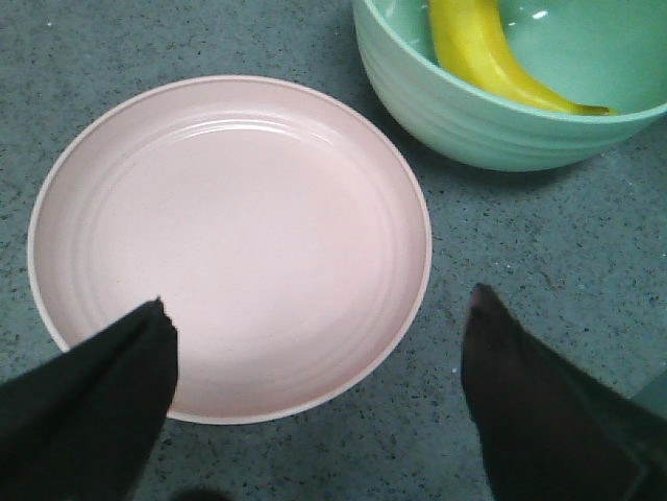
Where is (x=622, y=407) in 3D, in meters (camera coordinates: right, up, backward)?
(0.041, -0.026, -0.074)

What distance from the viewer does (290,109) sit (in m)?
0.314

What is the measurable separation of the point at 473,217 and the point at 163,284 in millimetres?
182

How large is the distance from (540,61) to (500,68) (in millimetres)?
74

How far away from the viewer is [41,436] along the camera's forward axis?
0.068 meters

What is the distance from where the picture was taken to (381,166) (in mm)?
296

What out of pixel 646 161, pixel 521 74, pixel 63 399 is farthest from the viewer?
pixel 646 161

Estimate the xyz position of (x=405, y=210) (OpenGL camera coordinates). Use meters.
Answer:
(0.040, 0.009, -0.282)

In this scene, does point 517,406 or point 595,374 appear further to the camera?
point 595,374

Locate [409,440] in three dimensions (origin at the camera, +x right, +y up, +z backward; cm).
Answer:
(3.5, -10.0, -24.2)

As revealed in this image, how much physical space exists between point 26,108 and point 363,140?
203mm

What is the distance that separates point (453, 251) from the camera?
0.297m

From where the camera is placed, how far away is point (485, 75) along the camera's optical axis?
30.2 centimetres

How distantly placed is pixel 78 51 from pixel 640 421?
0.368 metres

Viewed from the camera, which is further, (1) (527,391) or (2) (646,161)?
(2) (646,161)

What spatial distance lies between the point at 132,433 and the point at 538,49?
0.361 metres

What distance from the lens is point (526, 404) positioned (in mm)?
87

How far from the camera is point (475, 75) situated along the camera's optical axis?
0.303 meters

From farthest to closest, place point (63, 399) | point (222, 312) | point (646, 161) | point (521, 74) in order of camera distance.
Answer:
point (646, 161) > point (521, 74) > point (222, 312) > point (63, 399)

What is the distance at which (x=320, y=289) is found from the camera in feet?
0.884

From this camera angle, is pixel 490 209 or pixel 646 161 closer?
pixel 490 209

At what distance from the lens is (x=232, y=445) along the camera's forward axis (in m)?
0.231

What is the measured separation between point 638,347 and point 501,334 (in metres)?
0.232
